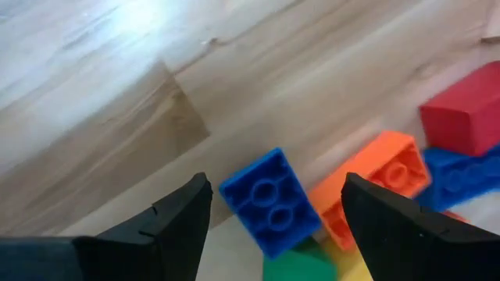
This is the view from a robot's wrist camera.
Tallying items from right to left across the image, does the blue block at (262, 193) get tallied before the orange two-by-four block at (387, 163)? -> no
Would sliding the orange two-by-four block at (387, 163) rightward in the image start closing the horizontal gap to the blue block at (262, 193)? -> no
